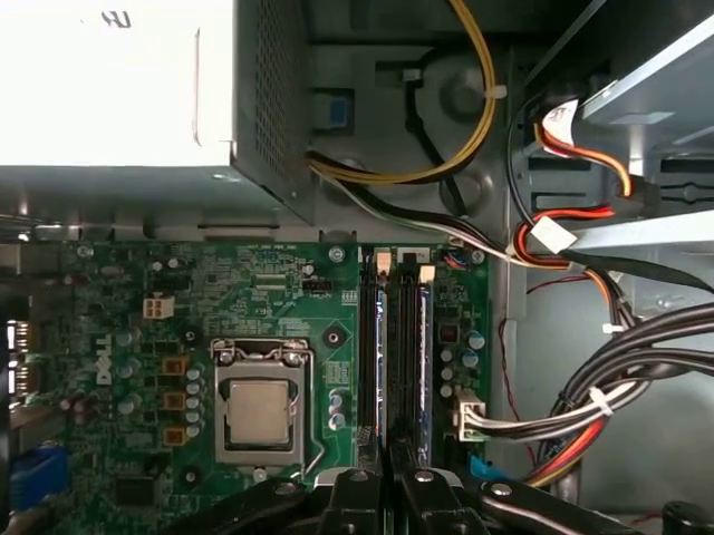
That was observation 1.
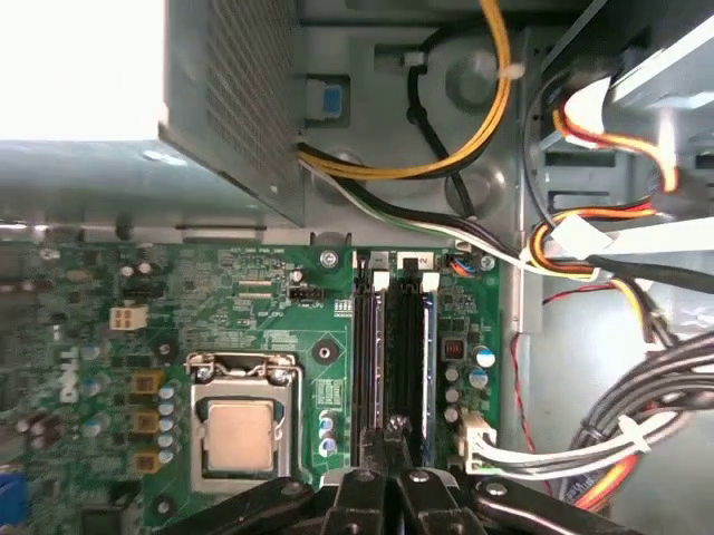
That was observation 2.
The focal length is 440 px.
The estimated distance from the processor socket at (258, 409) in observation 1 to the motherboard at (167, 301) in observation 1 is 0.073 metres.
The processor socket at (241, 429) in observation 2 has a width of 0.031 metres.
